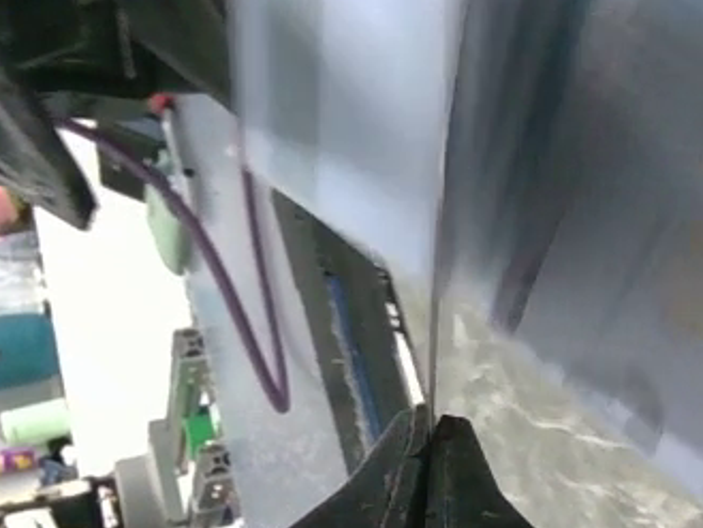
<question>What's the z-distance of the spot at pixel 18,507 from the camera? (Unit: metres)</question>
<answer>Around 1.126 meters.</answer>
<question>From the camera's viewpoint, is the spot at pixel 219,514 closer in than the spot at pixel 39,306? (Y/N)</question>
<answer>Y.</answer>
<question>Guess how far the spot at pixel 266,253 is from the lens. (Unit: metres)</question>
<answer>Around 0.596 meters.</answer>
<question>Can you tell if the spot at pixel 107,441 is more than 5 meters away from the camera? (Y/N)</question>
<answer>N.</answer>
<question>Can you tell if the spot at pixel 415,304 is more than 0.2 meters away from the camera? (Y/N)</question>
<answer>Y.</answer>
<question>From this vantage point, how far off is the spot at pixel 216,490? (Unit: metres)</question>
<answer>Around 0.898 meters.</answer>
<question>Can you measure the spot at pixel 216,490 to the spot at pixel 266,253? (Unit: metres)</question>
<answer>Around 0.383 meters.</answer>
